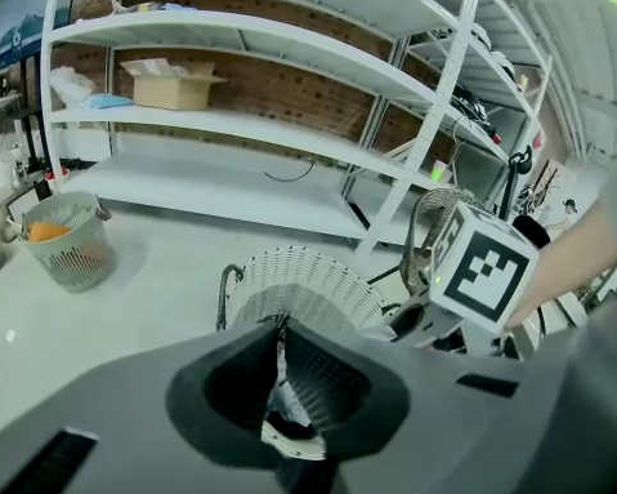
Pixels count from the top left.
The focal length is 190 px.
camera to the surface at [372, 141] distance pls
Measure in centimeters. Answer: Roughly 138.6 centimeters.
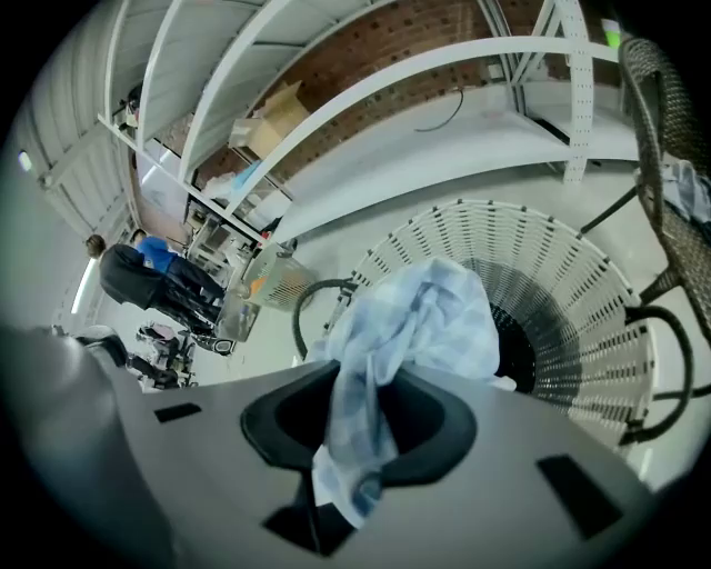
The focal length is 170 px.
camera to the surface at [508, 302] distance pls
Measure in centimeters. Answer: Roughly 31.7 centimeters.
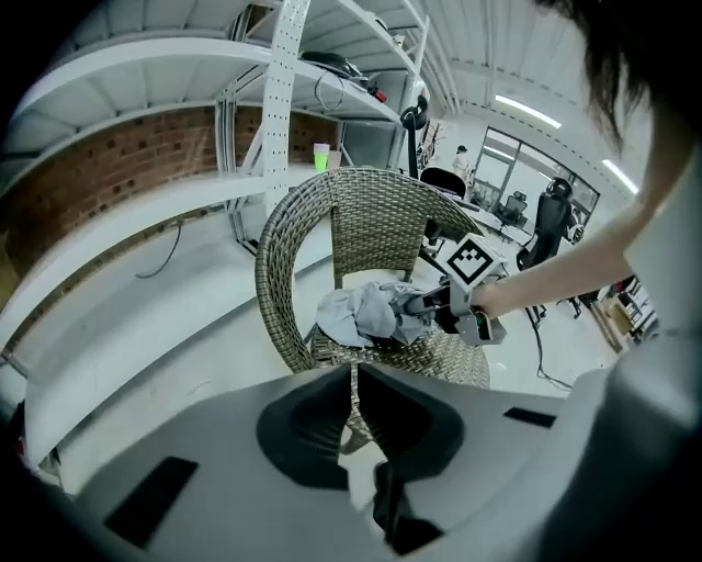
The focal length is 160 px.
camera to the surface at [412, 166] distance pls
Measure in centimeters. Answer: Roughly 78.1 centimeters.
